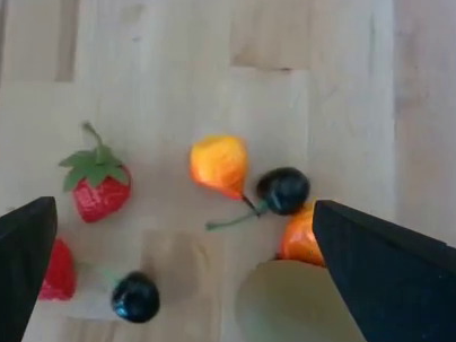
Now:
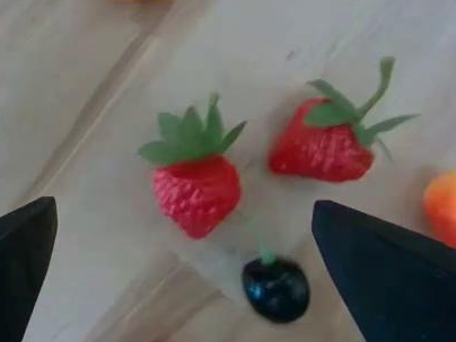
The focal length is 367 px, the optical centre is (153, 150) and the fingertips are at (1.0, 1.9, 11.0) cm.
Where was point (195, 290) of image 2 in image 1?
[99, 331]
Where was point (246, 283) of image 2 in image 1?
[114, 307]
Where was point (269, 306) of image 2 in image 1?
[135, 314]
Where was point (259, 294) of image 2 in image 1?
[124, 309]
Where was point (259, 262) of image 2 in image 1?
[113, 289]
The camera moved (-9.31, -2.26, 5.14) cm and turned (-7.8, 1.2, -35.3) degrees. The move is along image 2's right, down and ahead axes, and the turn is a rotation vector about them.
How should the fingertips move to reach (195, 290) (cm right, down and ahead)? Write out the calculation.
Same point in image 1: (99, 331)
Lens distortion: small
With the camera's turn undone = (99, 331) rotated by (7.8, -1.2, 35.3) degrees = (18, 213)
Disparity in x = 18 - 195 = -177 px
Pixels from centre = 18 - 153 = -135 px
Depth = (focal length · move right - pixels from centre · move ahead) / disparity = (367 · (-9.31) - (-135) · 5.14) / (-177) = (-3416.77 - (-693.9)) / (-177) = -2722.87 / (-177) = 15.4 cm
Right of the camera = (x - centre x) · depth / focal length = (195 - 153) · 15.4 / 367 = 1.8 cm
Down from the camera = (y - centre y) · depth / focal length = (290 - 150) · 15.4 / 367 = 5.9 cm
Offset = (right, down, depth) - fingertips = (1.8, 5.9, 15.4) - (1.0, 1.9, 11.0) = (0.8, 4.0, 4.4) cm
Is that point where the fingertips would close? no
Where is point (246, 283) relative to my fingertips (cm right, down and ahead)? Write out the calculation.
Same point in image 1: (114, 307)
Lens distortion: small
With the camera's turn undone = (114, 307) rotated by (7.8, -1.2, 35.3) degrees = (42, 203)
Disparity in x = 42 - 246 = -204 px
Pixels from centre = 42 - 153 = -111 px
Depth = (focal length · move right - pixels from centre · move ahead) / disparity = (367 · (-9.31) - (-111) · 5.14) / (-204) = (-3416.77 - (-570.54)) / (-204) = -2846.23 / (-204) = 14.0 cm
Right of the camera = (x - centre x) · depth / focal length = (246 - 153) · 14.0 / 367 = 3.5 cm
Down from the camera = (y - centre y) · depth / focal length = (283 - 150) · 14.0 / 367 = 5.1 cm
Offset = (right, down, depth) - fingertips = (3.5, 5.1, 14.0) - (1.0, 1.9, 11.0) = (2.5, 3.2, 3.0) cm
Is that point where the fingertips would close? no
